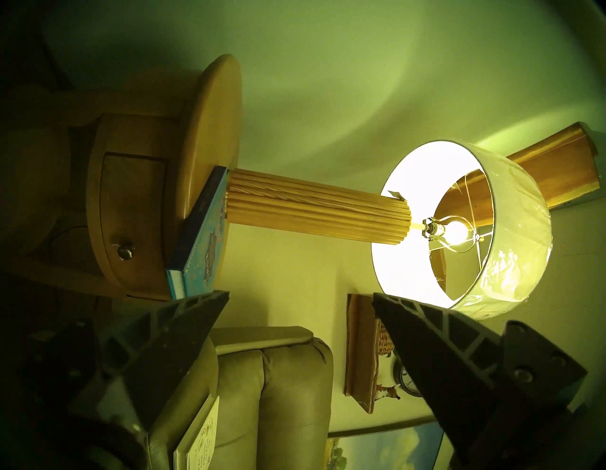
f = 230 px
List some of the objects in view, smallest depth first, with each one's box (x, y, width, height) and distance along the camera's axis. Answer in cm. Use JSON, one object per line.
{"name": "blue book", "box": [166, 166, 61, 133], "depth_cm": 20.9}
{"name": "table lamp", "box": [226, 141, 325, 178], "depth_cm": 52.7}
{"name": "green leather armchair", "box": [145, 327, 188, 143], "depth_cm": 72.3}
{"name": "animal figurine", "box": [374, 384, 26, 17], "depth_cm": 119.4}
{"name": "brown woven basket", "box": [378, 322, 16, 33], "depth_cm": 121.4}
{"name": "wooden wall shelf", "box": [344, 294, 37, 120], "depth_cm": 126.5}
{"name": "round black clock", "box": [393, 358, 29, 40], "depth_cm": 133.9}

